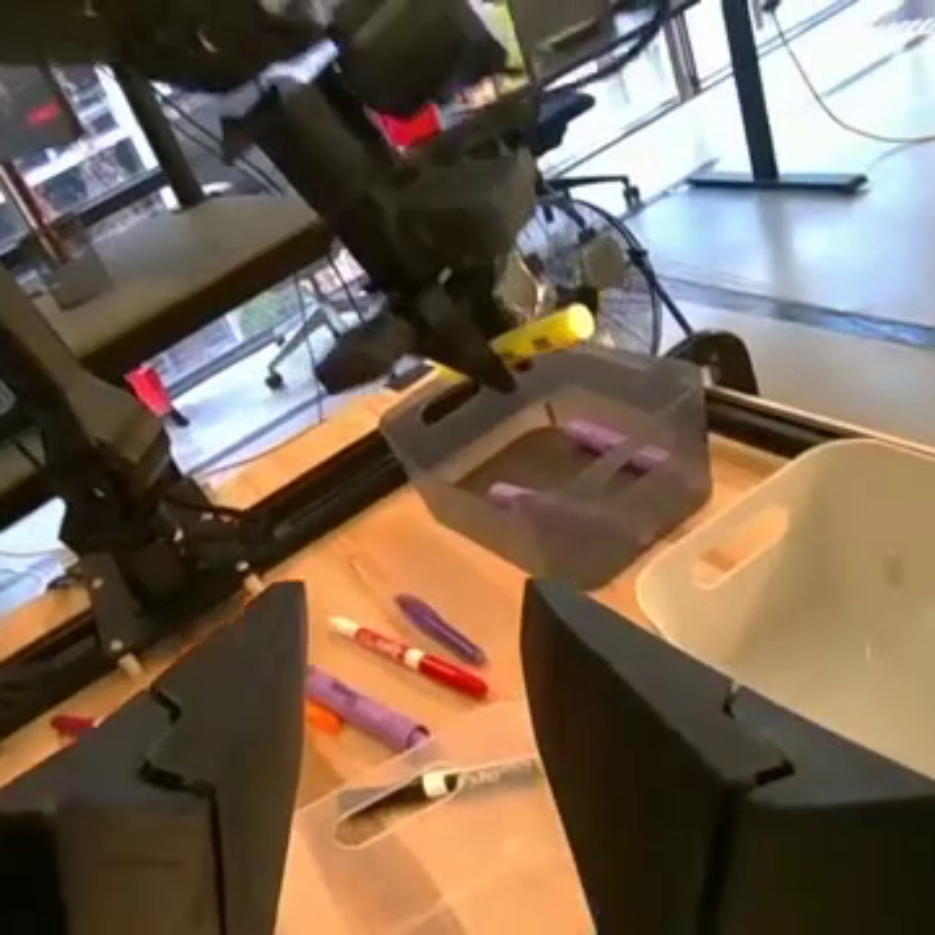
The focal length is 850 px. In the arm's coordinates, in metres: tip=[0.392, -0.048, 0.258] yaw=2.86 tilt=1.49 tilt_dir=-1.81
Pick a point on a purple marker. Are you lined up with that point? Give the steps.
Purple marker: pixel (331, 692)
Where the gripper would land if it went straight down: below the image
Gap right in the image ~ -0.136 m
Gap up in the image ~ 0.296 m
Image right, in the arm's axes = (cos(yaw), sin(yaw)) = (cos(2.86), sin(2.86)) = (-0.961, 0.278)
Image up, in the arm's axes = (-sin(yaw), cos(yaw)) = (-0.278, -0.961)
Move = gap right * image right + gap up * image up = -0.136 * (-0.961, 0.278) + 0.296 * (-0.278, -0.961) = (0.048, -0.322) m
Goal = tip + move = (0.392, -0.048) + (0.048, -0.322) = (0.440, -0.370) m
Distance to move = sqrt(0.048**2 + (-0.322)**2) = 0.326 m
Lined up (within 0.02 m)? 0.326 >= 0.02, so no
